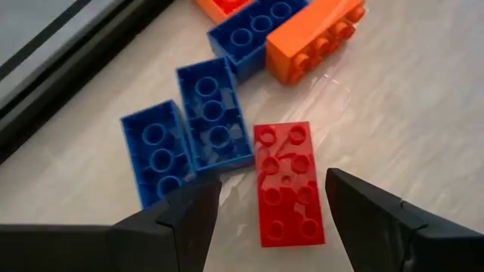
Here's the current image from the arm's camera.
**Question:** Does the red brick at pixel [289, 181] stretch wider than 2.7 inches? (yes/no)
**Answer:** No.

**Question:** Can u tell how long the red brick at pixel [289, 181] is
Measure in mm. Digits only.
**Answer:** 63

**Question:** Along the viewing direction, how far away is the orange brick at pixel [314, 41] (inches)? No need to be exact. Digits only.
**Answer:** 5

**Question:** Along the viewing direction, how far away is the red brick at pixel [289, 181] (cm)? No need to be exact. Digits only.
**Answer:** 13

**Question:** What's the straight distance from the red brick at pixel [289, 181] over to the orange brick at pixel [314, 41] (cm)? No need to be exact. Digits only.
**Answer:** 8

